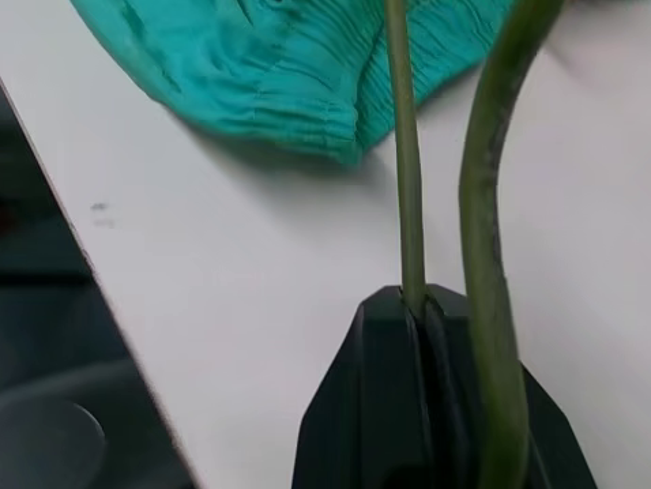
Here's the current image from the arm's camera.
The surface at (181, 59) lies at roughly 153 mm from the camera.
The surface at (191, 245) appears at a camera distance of 155 mm.
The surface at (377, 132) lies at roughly 155 mm from the camera.
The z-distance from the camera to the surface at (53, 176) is 165 mm.
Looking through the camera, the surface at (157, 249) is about 155 mm away.
